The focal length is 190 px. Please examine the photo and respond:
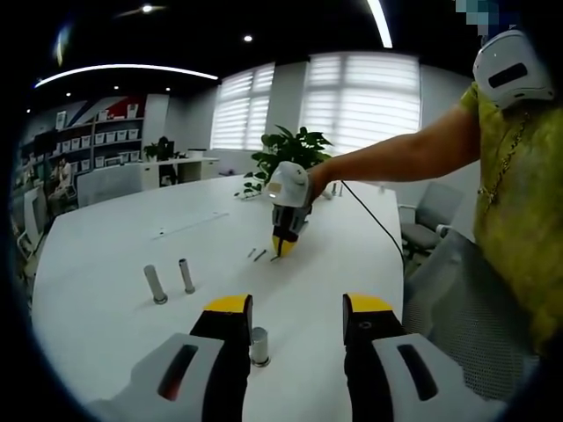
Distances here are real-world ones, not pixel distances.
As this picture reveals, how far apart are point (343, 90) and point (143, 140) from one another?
481.0 cm

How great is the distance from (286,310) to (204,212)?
48.5 centimetres

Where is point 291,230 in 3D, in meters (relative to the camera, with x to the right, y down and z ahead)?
(-0.007, 0.033, 0.373)

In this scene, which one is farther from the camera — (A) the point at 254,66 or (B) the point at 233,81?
(B) the point at 233,81

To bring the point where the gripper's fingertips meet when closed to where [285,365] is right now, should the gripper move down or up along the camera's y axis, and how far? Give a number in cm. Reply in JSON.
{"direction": "down", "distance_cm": 12.5}

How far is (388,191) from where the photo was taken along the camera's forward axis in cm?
164.5

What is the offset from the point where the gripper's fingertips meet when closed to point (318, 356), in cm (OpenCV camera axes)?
(2.6, 12.5, 7.2)

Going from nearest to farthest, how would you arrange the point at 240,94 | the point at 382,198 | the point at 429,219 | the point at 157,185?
the point at 382,198 → the point at 429,219 → the point at 157,185 → the point at 240,94

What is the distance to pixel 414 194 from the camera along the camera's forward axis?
76.96 inches

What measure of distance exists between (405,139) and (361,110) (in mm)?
2311

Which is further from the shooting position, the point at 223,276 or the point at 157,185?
the point at 157,185

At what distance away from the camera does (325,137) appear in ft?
8.00

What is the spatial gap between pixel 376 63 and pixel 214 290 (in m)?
2.95

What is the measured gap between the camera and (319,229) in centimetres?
59.1

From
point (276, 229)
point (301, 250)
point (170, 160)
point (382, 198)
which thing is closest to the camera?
point (276, 229)

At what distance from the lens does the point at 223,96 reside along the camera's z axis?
339.2 cm

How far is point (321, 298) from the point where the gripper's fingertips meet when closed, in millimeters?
206

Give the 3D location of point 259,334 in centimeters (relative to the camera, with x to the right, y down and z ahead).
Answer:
(-3.5, 11.8, 15.3)

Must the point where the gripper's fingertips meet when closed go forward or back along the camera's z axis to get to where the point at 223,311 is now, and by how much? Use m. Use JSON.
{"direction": "back", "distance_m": 0.034}

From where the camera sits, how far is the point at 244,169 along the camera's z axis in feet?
11.07

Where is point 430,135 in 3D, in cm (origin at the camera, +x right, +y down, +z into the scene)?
(22.2, -12.9, 22.5)

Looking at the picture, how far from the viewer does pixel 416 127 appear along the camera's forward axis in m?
1.77

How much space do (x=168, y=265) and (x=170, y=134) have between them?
5649 mm

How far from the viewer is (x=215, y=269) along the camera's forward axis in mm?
334

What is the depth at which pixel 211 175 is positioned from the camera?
308.6 cm

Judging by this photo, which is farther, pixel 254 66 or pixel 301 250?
pixel 254 66

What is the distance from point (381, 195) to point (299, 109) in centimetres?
196.1
